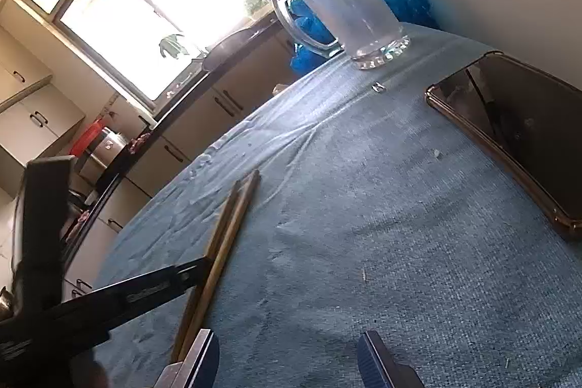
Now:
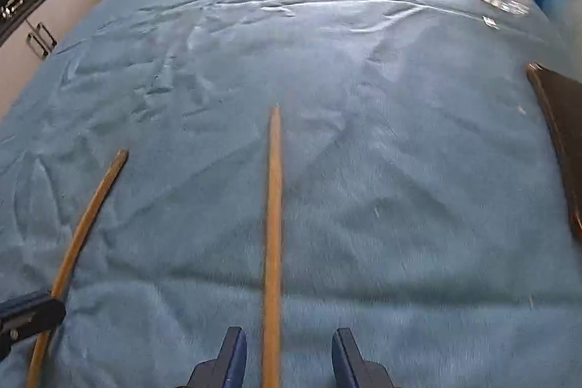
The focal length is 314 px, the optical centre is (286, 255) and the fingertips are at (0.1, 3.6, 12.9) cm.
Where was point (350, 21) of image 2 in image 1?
[262, 193]
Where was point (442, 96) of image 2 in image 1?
[354, 212]
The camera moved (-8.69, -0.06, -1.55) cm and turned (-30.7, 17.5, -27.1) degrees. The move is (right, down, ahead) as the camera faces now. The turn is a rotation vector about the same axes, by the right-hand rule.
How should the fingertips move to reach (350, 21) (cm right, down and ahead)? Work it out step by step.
Same point in image 1: (262, 193)
Lens distortion: too large to triangulate
Depth ≈ 20.8 cm
Right of the camera ≈ 5.4 cm
Down from the camera ≈ -20.0 cm
From the fingertips = (right, down, depth) − fingertips = (5.4, -20.0, 20.8) − (0.1, 3.6, 12.9) = (5.3, -23.6, 7.9) cm
Is that point where the fingertips would close? no
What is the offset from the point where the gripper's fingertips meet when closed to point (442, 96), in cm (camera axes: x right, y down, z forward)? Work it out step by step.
Same point in image 1: (354, 212)
Lens distortion: too large to triangulate
Depth ≈ 17.0 cm
Right of the camera ≈ 10.4 cm
Down from the camera ≈ -10.5 cm
From the fingertips = (right, down, depth) − fingertips = (10.4, -10.5, 17.0) − (0.1, 3.6, 12.9) = (10.3, -14.1, 4.1) cm
Is that point where the fingertips would close? no
